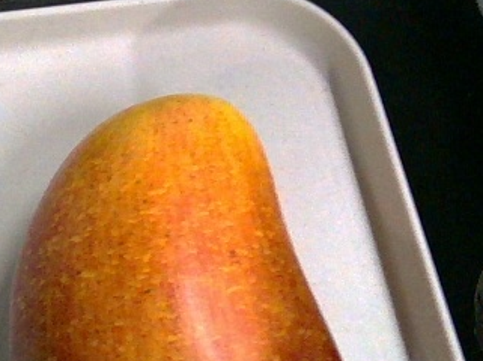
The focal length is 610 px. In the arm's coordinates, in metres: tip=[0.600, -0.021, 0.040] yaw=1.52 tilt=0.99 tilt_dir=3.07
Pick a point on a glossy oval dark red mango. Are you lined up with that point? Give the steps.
Glossy oval dark red mango: at (184, 336)
Where the gripper would land if lowered vertically: (225, 293)
Offset right in the picture ≈ -0.008 m
Offset up in the picture ≈ -0.007 m
Picture right, in the arm's axes = (cos(yaw), sin(yaw)) = (cos(1.52), sin(1.52)) = (0.051, 0.999)
Picture up, in the arm's axes = (-sin(yaw), cos(yaw)) = (-0.999, 0.051)
Move = offset right · picture right + offset up · picture up = -0.008 · (0.051, 0.999) + (-0.007) · (-0.999, 0.051) = (0.007, -0.008) m
Goal = tip + move = (0.600, -0.021) + (0.007, -0.008) = (0.607, -0.029) m
Distance to move = √(0.007² + (-0.008)²) = 0.011 m
Lined up (within 0.02 m)? 0.011 < 0.02, so yes
